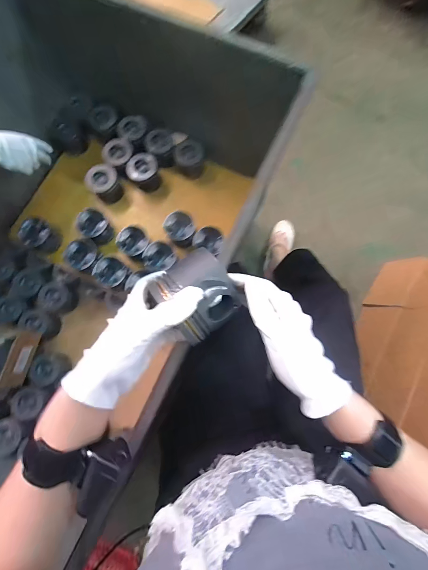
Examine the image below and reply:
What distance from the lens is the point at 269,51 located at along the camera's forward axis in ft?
1.769

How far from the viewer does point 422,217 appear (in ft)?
4.215

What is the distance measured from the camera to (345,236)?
1192 mm

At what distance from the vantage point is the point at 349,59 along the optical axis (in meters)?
1.450

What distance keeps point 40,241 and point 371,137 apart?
128.5cm

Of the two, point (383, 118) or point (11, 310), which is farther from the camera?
point (383, 118)

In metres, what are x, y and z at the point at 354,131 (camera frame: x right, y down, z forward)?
(0.570, -0.622, 1.089)

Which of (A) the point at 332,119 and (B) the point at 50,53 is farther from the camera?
(A) the point at 332,119

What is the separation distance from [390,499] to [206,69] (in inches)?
49.34

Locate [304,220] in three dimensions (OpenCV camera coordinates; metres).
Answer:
(0.403, -0.291, 1.200)

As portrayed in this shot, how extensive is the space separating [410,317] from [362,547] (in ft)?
2.659

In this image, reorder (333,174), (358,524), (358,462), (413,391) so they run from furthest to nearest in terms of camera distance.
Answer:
(333,174) > (413,391) > (358,462) > (358,524)

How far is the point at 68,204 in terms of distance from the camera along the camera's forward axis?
910mm

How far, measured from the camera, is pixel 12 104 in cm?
75.2

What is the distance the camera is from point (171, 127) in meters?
1.086

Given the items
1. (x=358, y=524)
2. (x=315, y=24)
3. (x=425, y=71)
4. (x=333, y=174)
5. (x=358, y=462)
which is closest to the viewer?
(x=358, y=524)

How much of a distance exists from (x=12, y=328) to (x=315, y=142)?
50.42 inches

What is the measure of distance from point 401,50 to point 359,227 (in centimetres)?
97.8

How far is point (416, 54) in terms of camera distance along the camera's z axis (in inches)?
51.28

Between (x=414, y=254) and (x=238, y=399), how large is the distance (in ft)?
3.979

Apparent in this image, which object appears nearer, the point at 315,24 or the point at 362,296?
the point at 362,296

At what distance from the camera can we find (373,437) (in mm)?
263

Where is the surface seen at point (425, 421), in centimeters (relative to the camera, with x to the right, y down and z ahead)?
(52.2, 33.7, 66.1)
